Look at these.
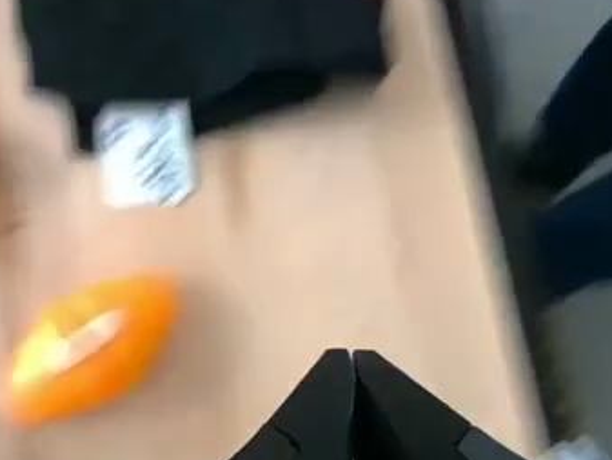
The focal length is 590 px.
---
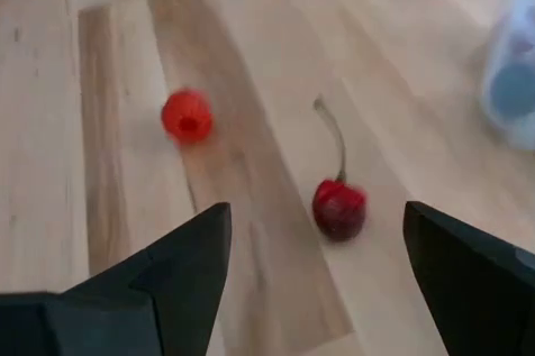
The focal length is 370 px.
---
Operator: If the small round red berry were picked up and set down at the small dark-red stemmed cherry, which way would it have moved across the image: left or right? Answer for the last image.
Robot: Right
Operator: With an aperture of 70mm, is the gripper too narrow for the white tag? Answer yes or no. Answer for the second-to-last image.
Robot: No
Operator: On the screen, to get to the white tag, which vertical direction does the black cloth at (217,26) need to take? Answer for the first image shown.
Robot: Down
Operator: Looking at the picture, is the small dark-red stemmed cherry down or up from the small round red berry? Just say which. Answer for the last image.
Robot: Down
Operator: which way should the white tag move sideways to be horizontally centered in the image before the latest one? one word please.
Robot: Right
